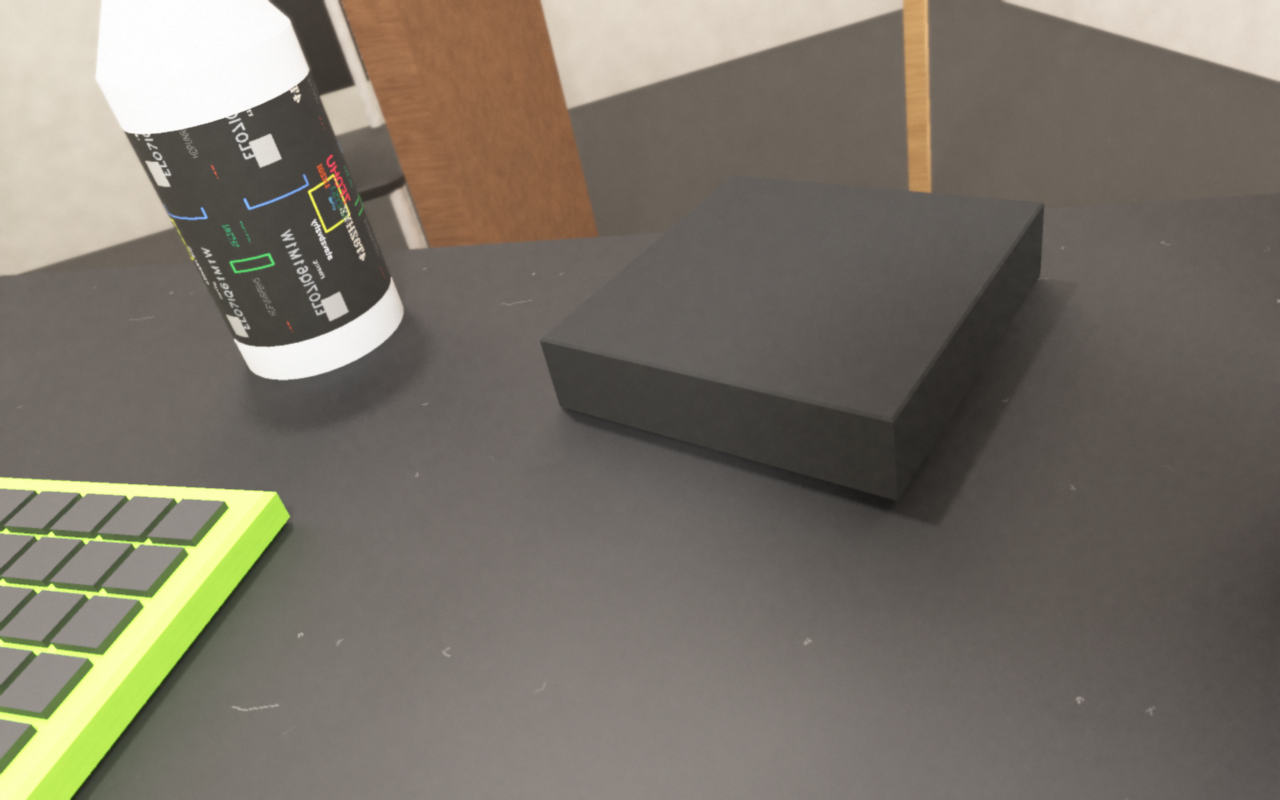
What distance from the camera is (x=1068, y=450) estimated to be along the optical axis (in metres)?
0.25

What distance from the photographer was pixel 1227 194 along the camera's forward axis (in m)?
2.14

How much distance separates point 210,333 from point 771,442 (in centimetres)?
26.9

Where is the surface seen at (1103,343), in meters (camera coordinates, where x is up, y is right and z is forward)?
(0.017, 0.139, 0.285)

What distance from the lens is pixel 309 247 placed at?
339 mm

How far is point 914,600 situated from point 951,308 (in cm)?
8.8

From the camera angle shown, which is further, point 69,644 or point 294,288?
point 294,288

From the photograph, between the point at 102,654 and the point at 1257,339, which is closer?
the point at 102,654

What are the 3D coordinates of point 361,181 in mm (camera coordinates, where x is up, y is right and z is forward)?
(453, -577, 1971)

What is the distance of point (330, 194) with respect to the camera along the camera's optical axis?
34.1cm

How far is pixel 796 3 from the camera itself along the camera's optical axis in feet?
11.76

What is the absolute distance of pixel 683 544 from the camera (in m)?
0.25

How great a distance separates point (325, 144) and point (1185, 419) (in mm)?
287

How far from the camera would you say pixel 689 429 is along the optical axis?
0.28 m

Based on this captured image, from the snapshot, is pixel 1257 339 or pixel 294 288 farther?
pixel 294 288

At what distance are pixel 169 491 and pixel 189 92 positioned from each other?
0.412 ft

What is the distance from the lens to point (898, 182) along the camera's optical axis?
2.51 meters

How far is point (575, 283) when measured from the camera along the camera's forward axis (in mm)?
382

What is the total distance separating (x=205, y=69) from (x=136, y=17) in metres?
0.03

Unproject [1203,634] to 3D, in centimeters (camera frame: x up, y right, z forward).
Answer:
(-4.9, 11.9, 20.0)

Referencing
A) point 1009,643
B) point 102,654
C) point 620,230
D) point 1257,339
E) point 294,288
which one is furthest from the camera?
point 620,230

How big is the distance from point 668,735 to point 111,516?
18.8 centimetres

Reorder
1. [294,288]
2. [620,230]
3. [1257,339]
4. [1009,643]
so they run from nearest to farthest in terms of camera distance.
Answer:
[1009,643] → [1257,339] → [294,288] → [620,230]
